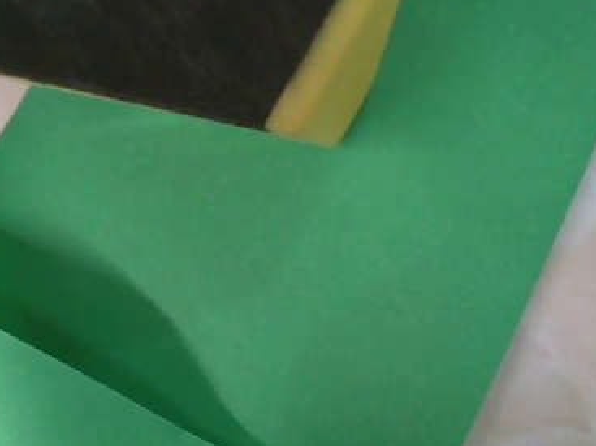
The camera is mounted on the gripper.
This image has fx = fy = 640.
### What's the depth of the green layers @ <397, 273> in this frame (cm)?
The camera is separated from the green layers @ <397, 273> by 10.6 centimetres.

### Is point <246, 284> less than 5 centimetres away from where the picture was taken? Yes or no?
no

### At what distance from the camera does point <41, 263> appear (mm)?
Seen from the camera, point <41, 263> lies at a depth of 110 millimetres.

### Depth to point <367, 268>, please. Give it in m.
Point <367, 268> is at a depth of 0.107 metres.

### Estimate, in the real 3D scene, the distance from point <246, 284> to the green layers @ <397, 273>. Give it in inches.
As the crow flies, point <246, 284> to the green layers @ <397, 273> is 1.0 inches.

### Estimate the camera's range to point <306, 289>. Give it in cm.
From the lens, point <306, 289> is about 10.7 centimetres away.

